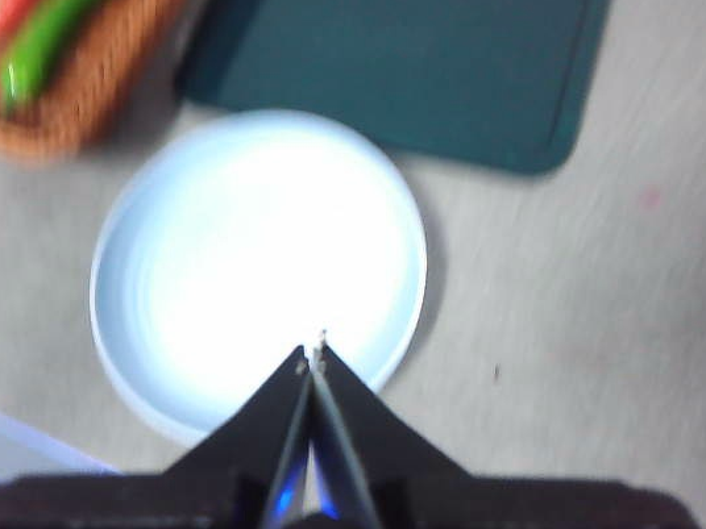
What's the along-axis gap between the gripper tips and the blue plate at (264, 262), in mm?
219 millimeters from the fingertips.
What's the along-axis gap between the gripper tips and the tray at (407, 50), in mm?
294 millimeters from the fingertips.
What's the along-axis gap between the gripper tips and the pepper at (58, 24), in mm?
326 millimeters from the fingertips.
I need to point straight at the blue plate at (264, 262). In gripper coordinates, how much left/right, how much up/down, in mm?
The gripper should go 29 millimeters to the left and 69 millimeters down.
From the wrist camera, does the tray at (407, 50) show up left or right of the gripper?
Confirmed: right.
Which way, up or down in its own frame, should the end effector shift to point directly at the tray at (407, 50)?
In the gripper frame, pointing straight at the tray at (407, 50) requires the gripper to move up.
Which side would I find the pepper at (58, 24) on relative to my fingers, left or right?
Hmm, left.
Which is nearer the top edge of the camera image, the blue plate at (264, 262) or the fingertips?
The blue plate at (264, 262) is closer to the top edge than the fingertips.
